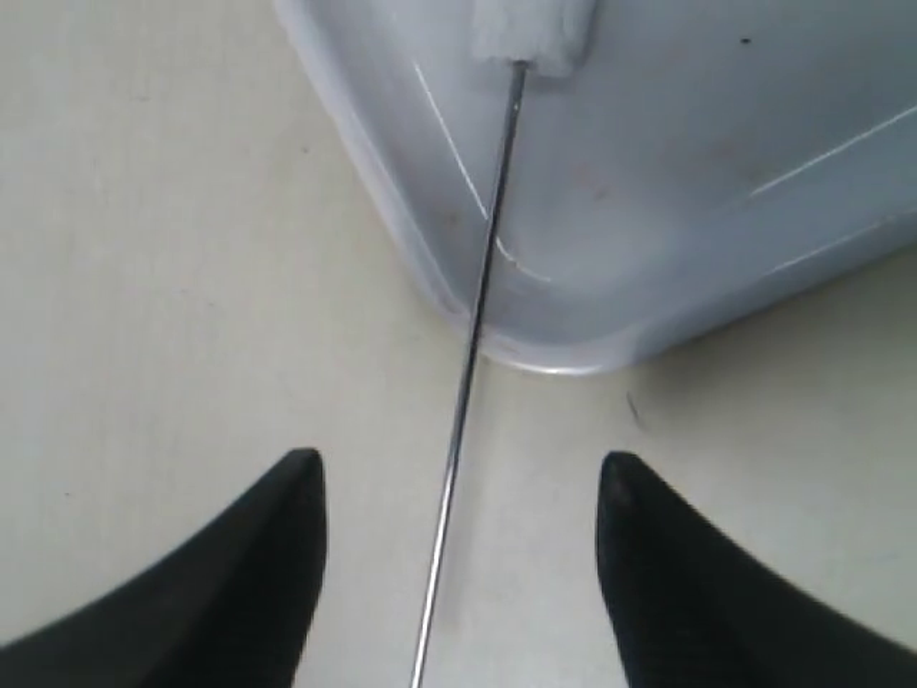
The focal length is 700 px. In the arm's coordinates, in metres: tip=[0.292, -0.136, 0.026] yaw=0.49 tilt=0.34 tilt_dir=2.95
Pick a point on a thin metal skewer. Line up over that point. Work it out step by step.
Thin metal skewer: at (510, 122)
Spot straight below the gripper: (508, 434)
Offset right in the image ≈ -0.001 m
Offset up in the image ≈ 0.066 m
Image right, in the arm's axes = (cos(yaw), sin(yaw)) = (cos(0.49), sin(0.49)) = (0.882, 0.471)
Image up, in the arm's axes = (-sin(yaw), cos(yaw)) = (-0.471, 0.882)
Move = offset right · image right + offset up · image up = -0.001 · (0.882, 0.471) + 0.066 · (-0.471, 0.882) = (-0.032, 0.058) m
Target = tip + move = (0.292, -0.136) + (-0.032, 0.058) = (0.260, -0.078) m
Length of the move = √((-0.032)² + 0.058²) = 0.066 m
Lined up before moving (within 0.02 m)? 0.066 ≥ 0.02, so no
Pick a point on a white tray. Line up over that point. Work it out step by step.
White tray: at (724, 161)
Spot straight below the gripper: (508, 434)
Offset right in the image ≈ 0.040 m
Offset up in the image ≈ 0.058 m
Image right, in the arm's axes = (cos(yaw), sin(yaw)) = (cos(0.49), sin(0.49)) = (0.882, 0.471)
Image up, in the arm's axes = (-sin(yaw), cos(yaw)) = (-0.471, 0.882)
Move = offset right · image right + offset up · image up = 0.040 · (0.882, 0.471) + 0.058 · (-0.471, 0.882) = (0.008, 0.070) m
Target = tip + move = (0.292, -0.136) + (0.008, 0.070) = (0.300, -0.066) m
Length of the move = √(0.008² + 0.070²) = 0.070 m
Lined up before moving (within 0.02 m)? 0.070 ≥ 0.02, so no
